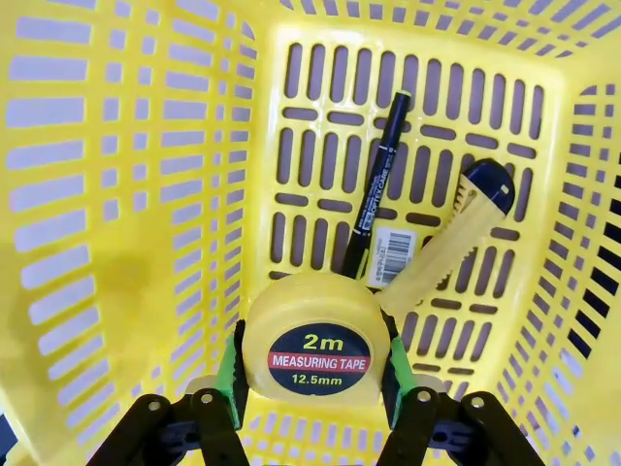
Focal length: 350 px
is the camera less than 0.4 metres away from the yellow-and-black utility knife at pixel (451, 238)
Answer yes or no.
yes
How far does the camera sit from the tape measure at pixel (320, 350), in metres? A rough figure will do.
0.12 metres
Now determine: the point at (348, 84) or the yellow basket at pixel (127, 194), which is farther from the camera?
the point at (348, 84)
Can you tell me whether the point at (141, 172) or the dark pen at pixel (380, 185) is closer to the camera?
the point at (141, 172)
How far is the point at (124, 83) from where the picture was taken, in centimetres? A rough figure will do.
10 centimetres
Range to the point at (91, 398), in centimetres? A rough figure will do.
11 centimetres
